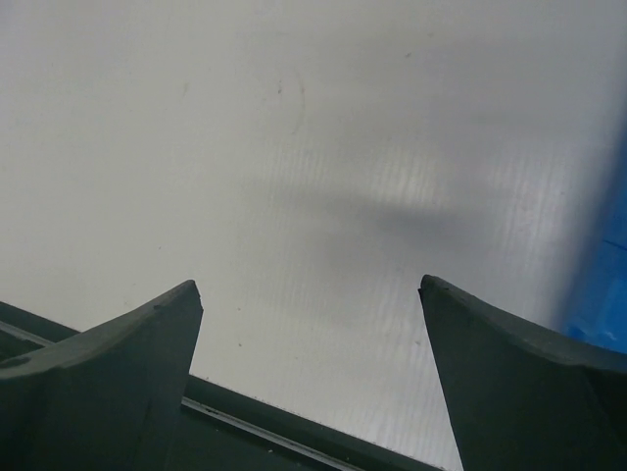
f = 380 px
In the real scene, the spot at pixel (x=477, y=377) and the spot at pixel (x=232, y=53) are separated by 0.257m, point to point.
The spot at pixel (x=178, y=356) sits 0.122m from the camera.
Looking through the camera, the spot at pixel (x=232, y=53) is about 0.267m away.
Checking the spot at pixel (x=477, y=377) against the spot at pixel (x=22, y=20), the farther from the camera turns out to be the spot at pixel (x=22, y=20).
